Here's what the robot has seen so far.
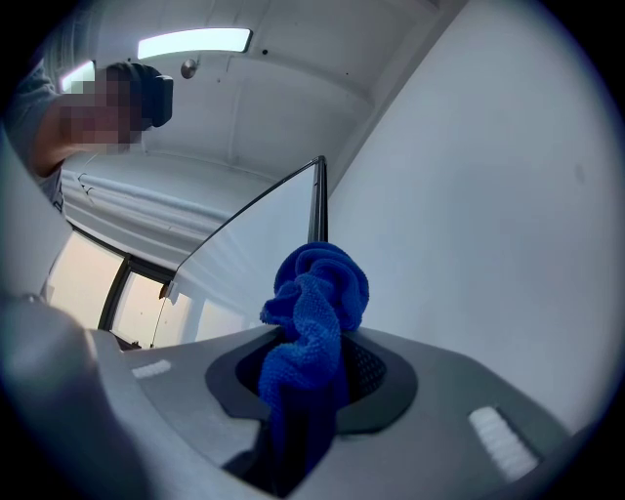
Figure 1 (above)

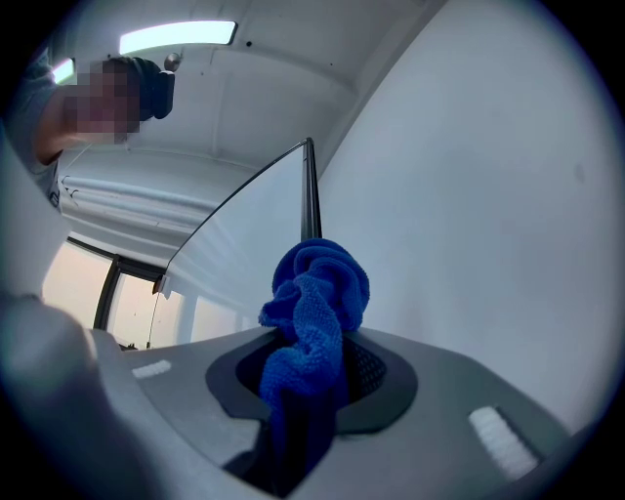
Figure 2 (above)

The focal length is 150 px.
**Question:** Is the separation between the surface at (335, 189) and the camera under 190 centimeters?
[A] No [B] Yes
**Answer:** B

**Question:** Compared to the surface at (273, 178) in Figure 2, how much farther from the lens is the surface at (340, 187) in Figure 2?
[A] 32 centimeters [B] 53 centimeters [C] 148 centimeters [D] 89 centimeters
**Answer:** B

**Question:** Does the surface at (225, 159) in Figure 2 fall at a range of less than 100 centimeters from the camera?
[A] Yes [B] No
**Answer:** B

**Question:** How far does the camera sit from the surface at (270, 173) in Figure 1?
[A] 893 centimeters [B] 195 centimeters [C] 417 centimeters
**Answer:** B

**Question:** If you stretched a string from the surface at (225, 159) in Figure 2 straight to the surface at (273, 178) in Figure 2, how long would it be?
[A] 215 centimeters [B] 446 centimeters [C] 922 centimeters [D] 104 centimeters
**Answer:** A

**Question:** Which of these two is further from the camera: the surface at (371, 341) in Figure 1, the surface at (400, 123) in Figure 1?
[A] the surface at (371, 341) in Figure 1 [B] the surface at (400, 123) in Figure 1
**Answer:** B

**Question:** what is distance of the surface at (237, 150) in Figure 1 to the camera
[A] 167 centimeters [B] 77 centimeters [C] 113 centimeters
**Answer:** A

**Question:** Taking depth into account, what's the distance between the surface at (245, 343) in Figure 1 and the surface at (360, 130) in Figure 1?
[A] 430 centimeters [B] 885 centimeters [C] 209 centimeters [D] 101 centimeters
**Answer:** C

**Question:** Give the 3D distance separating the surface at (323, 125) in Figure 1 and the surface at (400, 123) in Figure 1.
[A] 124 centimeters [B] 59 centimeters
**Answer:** A

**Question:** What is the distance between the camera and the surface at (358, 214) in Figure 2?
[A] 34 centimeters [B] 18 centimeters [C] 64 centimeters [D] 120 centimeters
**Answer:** C

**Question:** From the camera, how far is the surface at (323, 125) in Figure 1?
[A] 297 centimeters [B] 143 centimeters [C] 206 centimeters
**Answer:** B

